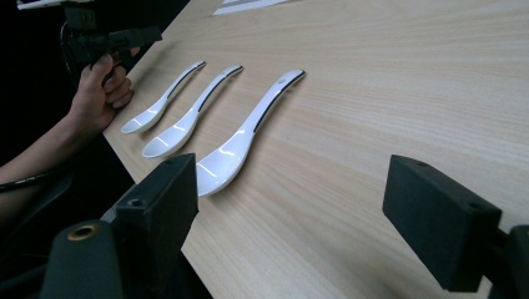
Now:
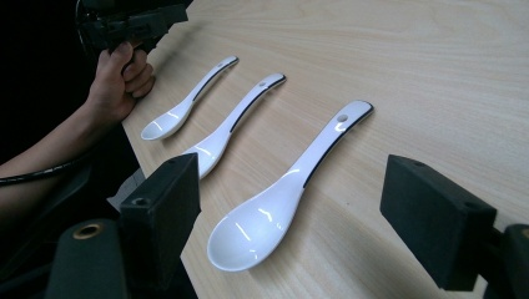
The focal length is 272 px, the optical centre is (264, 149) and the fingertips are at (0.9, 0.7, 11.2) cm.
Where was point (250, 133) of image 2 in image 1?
[215, 112]
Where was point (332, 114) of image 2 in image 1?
[276, 84]
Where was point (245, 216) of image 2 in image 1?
[210, 161]
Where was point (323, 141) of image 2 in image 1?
[266, 101]
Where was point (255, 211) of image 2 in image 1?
[218, 156]
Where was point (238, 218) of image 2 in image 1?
[205, 163]
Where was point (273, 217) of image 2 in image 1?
[234, 152]
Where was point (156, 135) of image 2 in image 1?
[135, 128]
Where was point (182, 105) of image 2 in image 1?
[158, 103]
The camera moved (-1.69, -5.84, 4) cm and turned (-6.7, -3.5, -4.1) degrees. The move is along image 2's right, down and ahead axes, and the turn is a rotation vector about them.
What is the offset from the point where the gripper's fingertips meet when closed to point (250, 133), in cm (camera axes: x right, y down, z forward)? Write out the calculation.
In image 1: (215, 112)
Lens distortion: small
Without the rotation = (215, 112) rotated by (6.7, 3.5, 4.1) degrees = (235, 77)
Shift in y = 77 - 133 = -56 px
Pixels from centre = 77 - 149 = -72 px
Depth = (focal length * move down - pixels from centre * move ahead) / shift = (272 * (-5.84) - (-72) * 4) / (-56) = (-1588.48 - (-288)) / (-56) = -1300.48 / (-56) = 23.2 cm
Right of the camera = (x - centre x) * depth / focal length = (250 - 264) * 23.2 / 272 = -1.2 cm
Down from the camera = (y - centre y) * depth / focal length = (133 - 149) * 23.2 / 272 = -1.4 cm
From the fingertips = (right, down, depth) - fingertips = (-1.2, -1.4, 23.2) - (0.9, 0.7, 11.2) = (-2.1, -2.1, 12.0) cm
Between the fingers? no
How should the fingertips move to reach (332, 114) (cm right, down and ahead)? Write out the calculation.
In image 1: (276, 84)
Lens distortion: small
Without the rotation = (276, 84) rotated by (6.7, 3.5, 4.1) degrees = (299, 51)
Shift in y = 51 - 114 = -63 px
Pixels from centre = 51 - 149 = -98 px
Depth = (focal length * move down - pixels from centre * move ahead) / shift = (272 * (-5.84) - (-98) * 4) / (-63) = (-1588.48 - (-392)) / (-63) = -1196.48 / (-63) = 19.0 cm
Right of the camera = (x - centre x) * depth / focal length = (332 - 264) * 19.0 / 272 = 4.8 cm
Down from the camera = (y - centre y) * depth / focal length = (114 - 149) * 19.0 / 272 = -2.4 cm
From the fingertips = (right, down, depth) - fingertips = (4.8, -2.4, 19.0) - (0.9, 0.7, 11.2) = (3.9, -3.1, 7.8) cm
Between the fingers? no
